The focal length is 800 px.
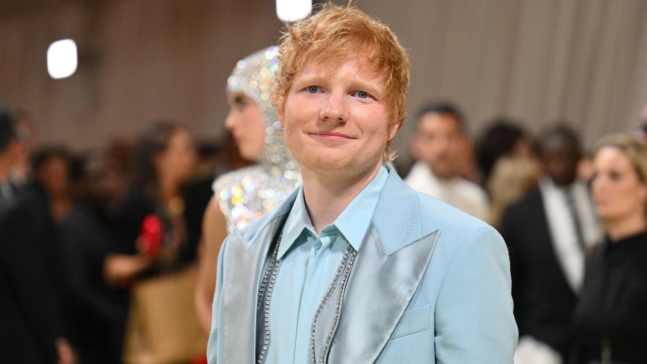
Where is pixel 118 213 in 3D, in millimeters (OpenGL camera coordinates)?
(-1310, -198, -5090)

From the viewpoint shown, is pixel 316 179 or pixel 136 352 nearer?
pixel 316 179

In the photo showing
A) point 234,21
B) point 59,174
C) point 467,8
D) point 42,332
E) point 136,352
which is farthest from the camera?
point 234,21

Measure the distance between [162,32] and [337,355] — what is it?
35.3 feet

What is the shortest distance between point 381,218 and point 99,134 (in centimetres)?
1167

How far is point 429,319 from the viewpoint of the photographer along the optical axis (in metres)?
1.43

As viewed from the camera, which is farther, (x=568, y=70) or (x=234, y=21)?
(x=234, y=21)

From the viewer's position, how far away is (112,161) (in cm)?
714

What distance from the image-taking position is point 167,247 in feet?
15.7

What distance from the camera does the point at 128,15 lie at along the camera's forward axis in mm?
12156

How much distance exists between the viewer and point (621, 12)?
674 cm

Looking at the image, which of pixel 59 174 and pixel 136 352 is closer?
pixel 136 352

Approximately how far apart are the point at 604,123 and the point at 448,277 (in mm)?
5837

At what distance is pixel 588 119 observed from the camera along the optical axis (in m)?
6.93

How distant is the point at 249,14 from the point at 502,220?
671 cm

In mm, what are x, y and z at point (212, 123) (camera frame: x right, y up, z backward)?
(-1538, 806, -11016)

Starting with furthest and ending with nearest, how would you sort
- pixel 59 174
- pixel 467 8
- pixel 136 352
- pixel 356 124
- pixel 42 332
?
pixel 467 8, pixel 59 174, pixel 136 352, pixel 42 332, pixel 356 124

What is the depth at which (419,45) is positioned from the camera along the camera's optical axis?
8203 mm

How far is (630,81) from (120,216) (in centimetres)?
431

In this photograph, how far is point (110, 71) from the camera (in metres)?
12.5

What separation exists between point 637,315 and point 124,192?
11.9 feet

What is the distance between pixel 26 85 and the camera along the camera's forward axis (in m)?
13.7

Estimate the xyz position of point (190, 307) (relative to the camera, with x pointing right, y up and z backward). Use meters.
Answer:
(-0.73, -0.69, -4.42)
